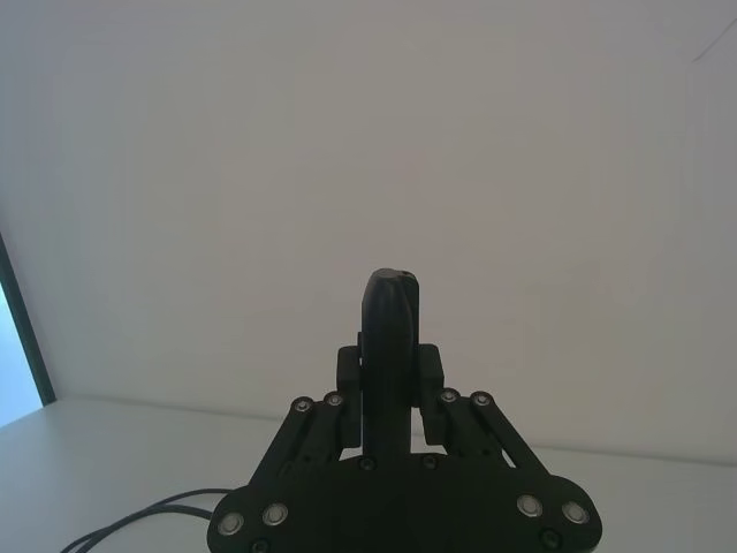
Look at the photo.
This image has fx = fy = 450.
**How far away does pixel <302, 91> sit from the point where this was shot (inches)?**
18.8 inches.

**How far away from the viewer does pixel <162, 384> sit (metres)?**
0.683 metres.

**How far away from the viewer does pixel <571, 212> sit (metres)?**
0.410 metres.

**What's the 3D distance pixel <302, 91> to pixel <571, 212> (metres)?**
0.298 metres.

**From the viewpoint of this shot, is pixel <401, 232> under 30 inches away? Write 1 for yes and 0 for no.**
1

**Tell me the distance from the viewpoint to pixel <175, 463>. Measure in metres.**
0.527 metres.

